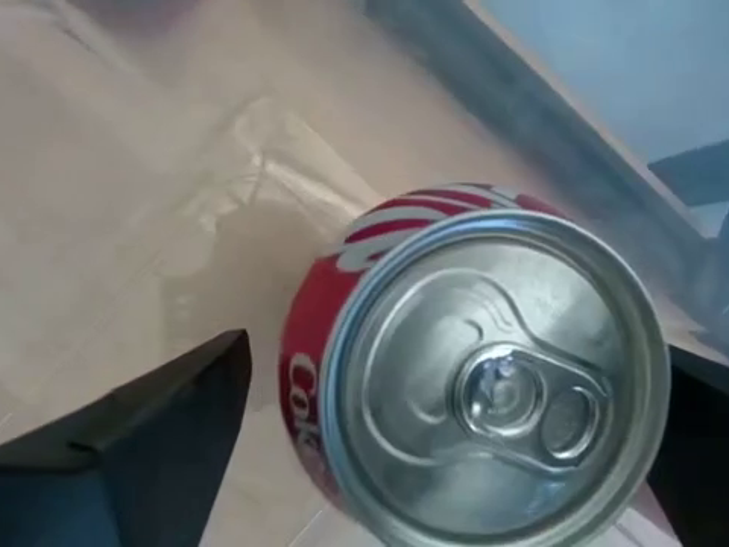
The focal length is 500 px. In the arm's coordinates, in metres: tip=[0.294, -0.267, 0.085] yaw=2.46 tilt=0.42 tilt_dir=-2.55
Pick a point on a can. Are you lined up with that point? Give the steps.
Can: at (477, 377)
Where the gripper would land: (425, 357)
Gap right in the image ~ -0.001 m
Gap up in the image ~ 0.002 m
Image right, in the arm's axes = (cos(yaw), sin(yaw)) = (cos(2.46), sin(2.46)) = (-0.777, 0.630)
Image up, in the arm's axes = (-sin(yaw), cos(yaw)) = (-0.630, -0.777)
Move = gap right * image right + gap up * image up = -0.001 * (-0.777, 0.630) + 0.002 * (-0.630, -0.777) = (0.000, -0.002) m
Goal = tip + move = (0.294, -0.267) + (0.000, -0.002) = (0.294, -0.269) m
Length of the move = sqrt(0.000**2 + (-0.002)**2) = 0.002 m
Lined up (within 0.02 m)? 0.002 < 0.02, so yes
